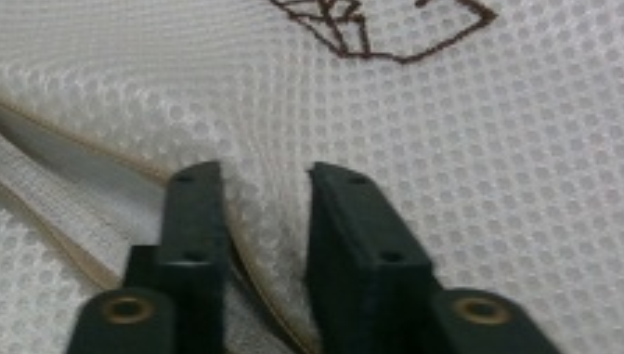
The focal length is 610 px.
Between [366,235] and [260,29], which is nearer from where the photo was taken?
[366,235]

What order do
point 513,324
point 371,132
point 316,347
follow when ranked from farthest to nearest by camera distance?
point 371,132, point 316,347, point 513,324

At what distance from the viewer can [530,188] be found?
12.3 centimetres

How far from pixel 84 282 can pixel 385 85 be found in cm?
7.6

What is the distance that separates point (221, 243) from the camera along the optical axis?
7.1cm

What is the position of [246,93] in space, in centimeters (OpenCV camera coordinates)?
(-1.2, -1.5, 10.9)

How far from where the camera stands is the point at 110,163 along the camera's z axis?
3.81 inches

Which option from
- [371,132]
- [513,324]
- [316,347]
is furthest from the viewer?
[371,132]

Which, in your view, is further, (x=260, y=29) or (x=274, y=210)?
(x=260, y=29)

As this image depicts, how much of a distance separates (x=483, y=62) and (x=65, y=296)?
9.9cm

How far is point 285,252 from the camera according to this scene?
94mm

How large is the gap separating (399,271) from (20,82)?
70mm

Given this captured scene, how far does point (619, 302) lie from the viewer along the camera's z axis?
0.100 metres

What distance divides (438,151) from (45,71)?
76 millimetres

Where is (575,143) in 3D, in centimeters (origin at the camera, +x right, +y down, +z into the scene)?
(5.2, -0.7, 13.1)

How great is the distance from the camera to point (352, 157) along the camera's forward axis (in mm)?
108

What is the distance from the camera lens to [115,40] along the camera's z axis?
0.382ft

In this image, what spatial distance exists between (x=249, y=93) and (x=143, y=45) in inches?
0.99

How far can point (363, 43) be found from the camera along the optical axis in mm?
137

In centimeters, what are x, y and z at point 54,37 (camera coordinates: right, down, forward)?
(-5.2, -2.8, 11.5)

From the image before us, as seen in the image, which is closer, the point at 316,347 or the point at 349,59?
the point at 316,347

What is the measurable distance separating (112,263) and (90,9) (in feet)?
0.236

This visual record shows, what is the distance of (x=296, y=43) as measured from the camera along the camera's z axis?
136 millimetres
